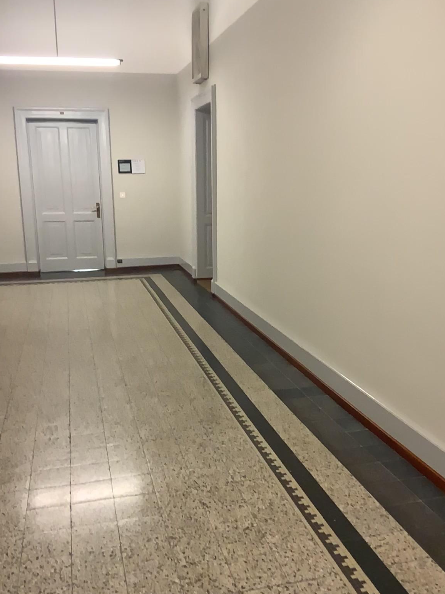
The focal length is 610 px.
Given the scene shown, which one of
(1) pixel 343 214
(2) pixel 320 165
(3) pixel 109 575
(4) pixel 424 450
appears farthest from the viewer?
(2) pixel 320 165

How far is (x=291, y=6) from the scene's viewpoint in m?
4.69

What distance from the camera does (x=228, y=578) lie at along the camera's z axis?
7.65ft

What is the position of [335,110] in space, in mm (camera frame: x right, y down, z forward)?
(738, -1222, 4039)

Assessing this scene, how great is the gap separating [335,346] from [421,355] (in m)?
1.10

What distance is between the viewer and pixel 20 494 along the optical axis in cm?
294

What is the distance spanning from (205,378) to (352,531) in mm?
2094

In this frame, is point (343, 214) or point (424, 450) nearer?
point (424, 450)

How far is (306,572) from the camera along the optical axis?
2357 millimetres

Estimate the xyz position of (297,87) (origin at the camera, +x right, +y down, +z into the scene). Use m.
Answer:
(0.57, -1.59, 4.67)

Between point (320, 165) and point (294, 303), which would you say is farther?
point (294, 303)

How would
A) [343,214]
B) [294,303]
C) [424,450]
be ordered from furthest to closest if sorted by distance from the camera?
1. [294,303]
2. [343,214]
3. [424,450]

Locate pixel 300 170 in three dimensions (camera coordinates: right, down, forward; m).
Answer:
(0.59, -0.96, 4.68)

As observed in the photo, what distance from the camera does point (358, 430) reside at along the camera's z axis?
364 cm

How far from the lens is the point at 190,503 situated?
9.43 feet

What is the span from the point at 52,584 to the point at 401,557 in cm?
136

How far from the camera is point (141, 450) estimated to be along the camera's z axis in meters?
3.40

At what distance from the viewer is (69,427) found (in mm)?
3711

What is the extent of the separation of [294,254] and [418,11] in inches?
85.1

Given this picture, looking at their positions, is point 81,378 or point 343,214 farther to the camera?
point 81,378

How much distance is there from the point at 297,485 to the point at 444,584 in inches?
35.1

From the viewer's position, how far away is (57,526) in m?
2.67

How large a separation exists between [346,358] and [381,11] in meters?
2.09
